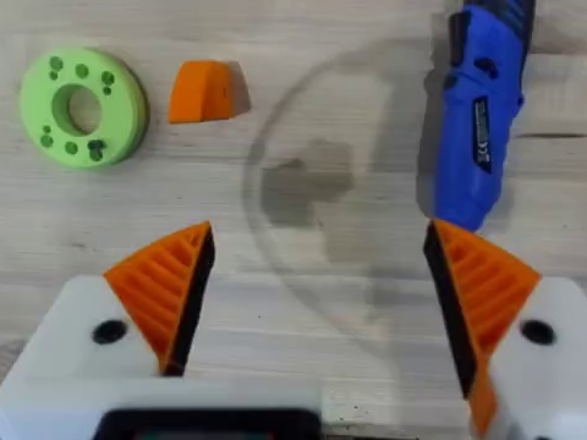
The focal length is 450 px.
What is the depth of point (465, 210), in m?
0.312
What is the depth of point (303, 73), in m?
0.335
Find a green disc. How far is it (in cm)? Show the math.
Position in the image: (69, 69)
Edges: (20, 108), (146, 108)
Span in pixels = 146 − 20 = 126 px
True span ≈ 9.2 cm
Depth = focal length × true span / span in pixels = 450 × 9.2 / 126 = 32.9 cm
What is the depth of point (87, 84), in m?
0.324
